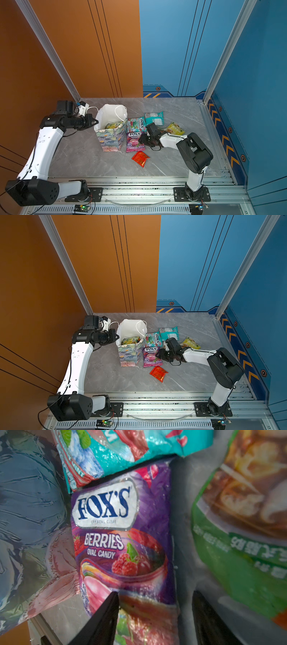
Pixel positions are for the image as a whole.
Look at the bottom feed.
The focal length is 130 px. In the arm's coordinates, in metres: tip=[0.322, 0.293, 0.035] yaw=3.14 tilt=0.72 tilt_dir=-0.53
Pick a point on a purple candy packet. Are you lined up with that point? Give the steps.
Purple candy packet: pixel (121, 529)
Spot straight below the gripper: (153, 598)
Gap right in the picture ≈ -0.024 m
Gap up in the picture ≈ 0.044 m
Picture right, in the arm's axes = (cos(yaw), sin(yaw)) = (cos(3.14), sin(3.14)) = (-1.000, 0.002)
Picture up, in the arm's axes = (-sin(yaw), cos(yaw)) = (-0.002, -1.000)
Move = gap right · picture right + gap up · picture up = -0.024 · (-1.000, 0.002) + 0.044 · (-0.002, -1.000) = (0.024, -0.044) m
Goal = tip + move = (0.322, 0.293) + (0.024, -0.044) = (0.346, 0.249) m
Length of the move = √(0.024² + (-0.044)²) = 0.050 m
Lined up (within 0.02 m)? 0.050 ≥ 0.02, so no
